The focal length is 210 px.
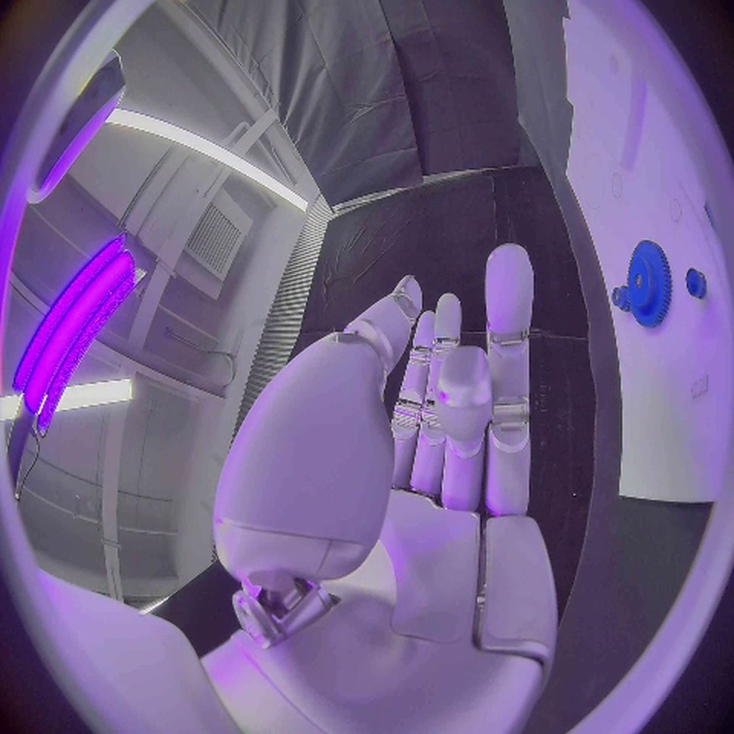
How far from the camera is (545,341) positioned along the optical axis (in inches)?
24.26

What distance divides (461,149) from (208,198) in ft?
5.791

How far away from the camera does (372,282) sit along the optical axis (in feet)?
3.252

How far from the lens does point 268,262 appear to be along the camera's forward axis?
1745 mm

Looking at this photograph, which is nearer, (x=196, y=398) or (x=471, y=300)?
(x=471, y=300)

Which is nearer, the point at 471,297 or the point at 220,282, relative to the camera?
the point at 471,297

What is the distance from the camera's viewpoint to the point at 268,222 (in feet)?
5.871

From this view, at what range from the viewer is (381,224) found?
1.083m

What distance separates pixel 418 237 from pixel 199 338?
1756 mm

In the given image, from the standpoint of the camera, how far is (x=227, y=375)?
154.6 cm

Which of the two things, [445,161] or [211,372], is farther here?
[211,372]

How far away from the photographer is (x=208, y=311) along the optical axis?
1.410 metres

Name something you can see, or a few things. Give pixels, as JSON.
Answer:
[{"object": "gear", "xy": [649, 282]}]

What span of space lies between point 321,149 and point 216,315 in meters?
1.345

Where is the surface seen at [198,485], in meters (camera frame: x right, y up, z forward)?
(-1.368, -0.743, 1.204)

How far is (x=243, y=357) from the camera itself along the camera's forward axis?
157.8cm

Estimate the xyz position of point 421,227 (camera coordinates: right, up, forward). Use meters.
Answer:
(0.261, 0.584, 0.952)

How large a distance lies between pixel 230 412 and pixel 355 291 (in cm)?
129.8
